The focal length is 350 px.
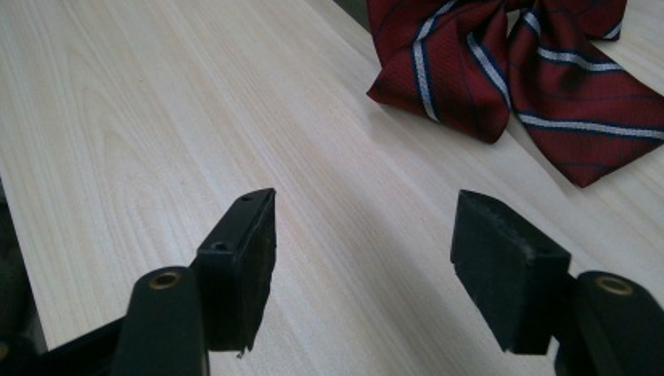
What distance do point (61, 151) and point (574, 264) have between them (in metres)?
0.278

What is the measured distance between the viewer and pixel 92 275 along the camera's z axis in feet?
0.585

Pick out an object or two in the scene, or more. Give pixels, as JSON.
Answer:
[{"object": "red striped bow tie", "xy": [523, 71]}]

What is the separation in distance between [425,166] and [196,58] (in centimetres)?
15.5

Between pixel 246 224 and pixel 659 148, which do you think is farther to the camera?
pixel 659 148

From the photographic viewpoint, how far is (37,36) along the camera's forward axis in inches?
9.83

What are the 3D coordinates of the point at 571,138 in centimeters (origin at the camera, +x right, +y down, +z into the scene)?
(10.6, -2.2, 15.4)

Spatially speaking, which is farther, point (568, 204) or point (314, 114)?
point (314, 114)

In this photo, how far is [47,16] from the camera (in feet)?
0.837

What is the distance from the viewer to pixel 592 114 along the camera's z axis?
0.519 feet

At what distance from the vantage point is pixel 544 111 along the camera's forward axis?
16.1cm

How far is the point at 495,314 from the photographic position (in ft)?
0.261

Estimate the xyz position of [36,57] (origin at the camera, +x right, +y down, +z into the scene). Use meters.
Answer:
(-0.207, -0.092, 0.242)

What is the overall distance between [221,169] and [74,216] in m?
0.087

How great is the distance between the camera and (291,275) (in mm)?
163

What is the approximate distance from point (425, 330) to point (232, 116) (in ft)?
0.485

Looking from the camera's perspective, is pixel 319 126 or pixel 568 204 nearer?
pixel 568 204

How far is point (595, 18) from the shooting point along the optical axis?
0.169m
